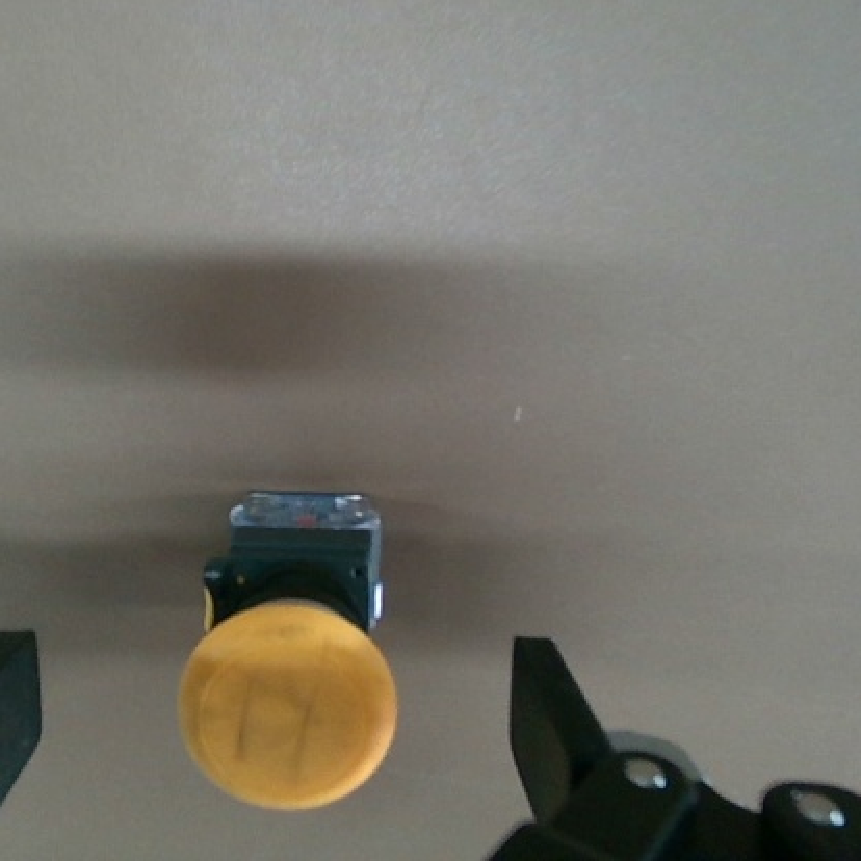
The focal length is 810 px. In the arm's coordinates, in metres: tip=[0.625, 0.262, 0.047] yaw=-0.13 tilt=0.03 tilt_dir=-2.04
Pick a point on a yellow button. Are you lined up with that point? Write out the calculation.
Yellow button: pixel (285, 693)
Going straight down, the gripper lands at: (283, 658)
Error right in the image ≈ 0.002 m
Error up in the image ≈ 0.008 m (measured parallel to the ground, though from here the point appears below the landing spot)
Image right, in the arm's axes = (cos(yaw), sin(yaw)) = (cos(-0.13), sin(-0.13)) = (0.992, -0.130)
Image up, in the arm's axes = (-sin(yaw), cos(yaw)) = (0.130, 0.992)
Move = error right × image right + error up × image up = 0.002 × (0.992, -0.130) + 0.008 × (0.130, 0.992) = (0.003, 0.008) m
New position = tip + move = (0.625, 0.262) + (0.003, 0.008) = (0.628, 0.270) m
Distance to move = √(0.003² + 0.008²) = 0.009 m
Lined up (within 0.02 m)? 0.009 < 0.02, so yes
